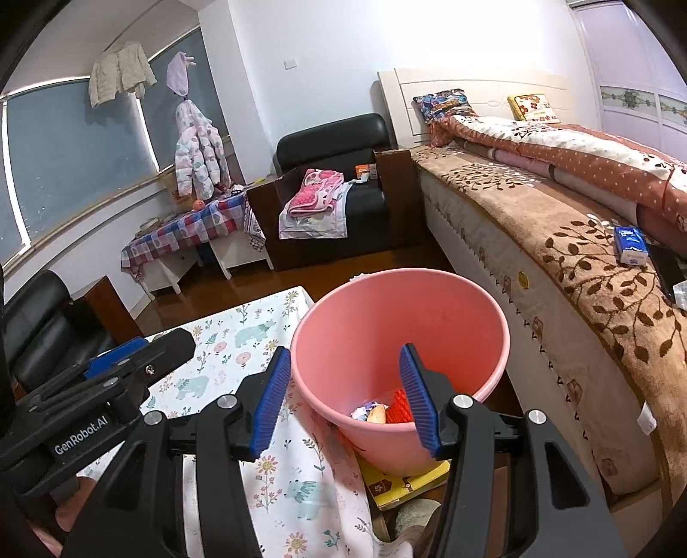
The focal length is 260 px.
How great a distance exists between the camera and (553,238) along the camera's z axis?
34.2 cm

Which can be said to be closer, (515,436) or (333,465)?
(515,436)

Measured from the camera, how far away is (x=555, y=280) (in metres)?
0.318

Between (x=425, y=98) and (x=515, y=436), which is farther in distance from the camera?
(x=425, y=98)

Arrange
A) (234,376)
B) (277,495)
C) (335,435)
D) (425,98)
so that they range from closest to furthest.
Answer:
(277,495) → (335,435) → (234,376) → (425,98)

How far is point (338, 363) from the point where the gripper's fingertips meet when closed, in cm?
21.4

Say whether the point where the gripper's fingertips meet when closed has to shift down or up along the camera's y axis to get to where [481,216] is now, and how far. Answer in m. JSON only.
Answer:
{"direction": "up", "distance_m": 0.212}

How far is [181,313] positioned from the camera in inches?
61.13

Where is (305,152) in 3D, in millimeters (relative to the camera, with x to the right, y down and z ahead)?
(-272, -904, 1656)

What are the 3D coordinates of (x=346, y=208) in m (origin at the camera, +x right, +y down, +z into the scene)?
(0.009, -0.385, 1.326)

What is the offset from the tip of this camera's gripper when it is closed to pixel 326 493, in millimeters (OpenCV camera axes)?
(-16, 132, 33)

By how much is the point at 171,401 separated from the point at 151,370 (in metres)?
0.264

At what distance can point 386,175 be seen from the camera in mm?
1239

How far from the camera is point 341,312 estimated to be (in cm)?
33.7

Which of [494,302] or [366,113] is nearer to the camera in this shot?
[494,302]

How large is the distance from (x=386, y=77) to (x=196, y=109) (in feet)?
4.415

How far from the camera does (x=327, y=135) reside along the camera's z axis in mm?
1616

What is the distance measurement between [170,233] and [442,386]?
1.888 meters

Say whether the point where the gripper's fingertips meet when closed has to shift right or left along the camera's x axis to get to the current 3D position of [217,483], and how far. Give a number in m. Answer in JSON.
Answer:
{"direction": "left", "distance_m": 0.030}

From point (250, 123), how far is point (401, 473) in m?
2.143

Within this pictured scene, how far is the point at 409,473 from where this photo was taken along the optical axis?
0.292 meters

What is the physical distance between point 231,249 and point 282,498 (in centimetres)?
164.4

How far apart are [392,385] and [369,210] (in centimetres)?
106.1

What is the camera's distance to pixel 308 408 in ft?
0.781

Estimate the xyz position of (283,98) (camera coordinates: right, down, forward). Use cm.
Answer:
(-46.9, -139.9, 161.5)

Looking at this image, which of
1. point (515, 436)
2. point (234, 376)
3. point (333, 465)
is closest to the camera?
point (515, 436)

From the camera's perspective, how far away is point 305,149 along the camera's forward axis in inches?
65.10
